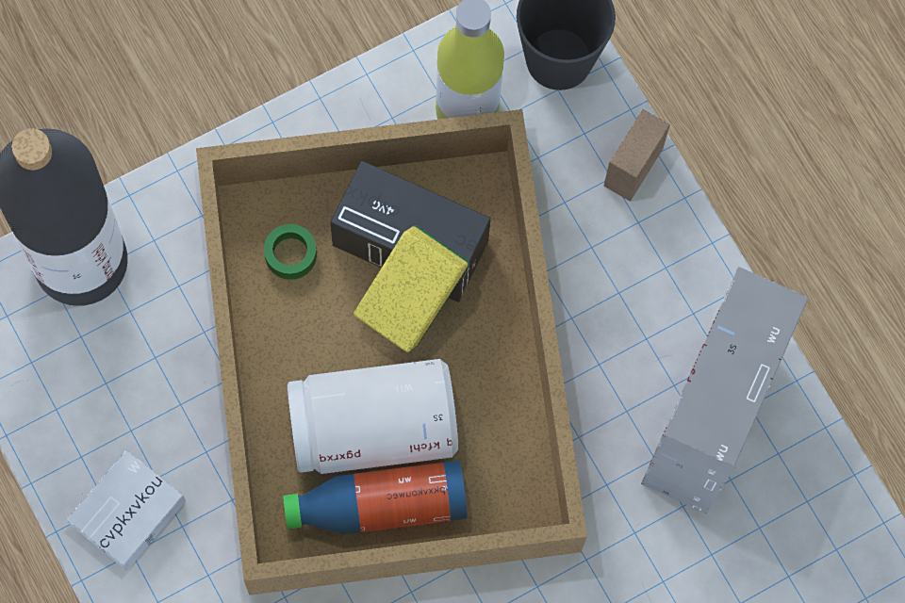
spatial distance the sponge at (411, 287) to point (584, 101) (metres)	0.28
lens-to-cup at (564, 38) distance (metres)	2.33
the box at (397, 210) distance to camera (metres)	2.20
camera depth of point (411, 409) (metres)	2.13
the sponge at (411, 287) depth from viewpoint (metres)	2.17
3D dist the cup at (564, 38) to the box at (397, 210) (metres)	0.26
point (584, 101) camera depth (metres)	2.32
depth reading for point (111, 358) (metres)	2.24
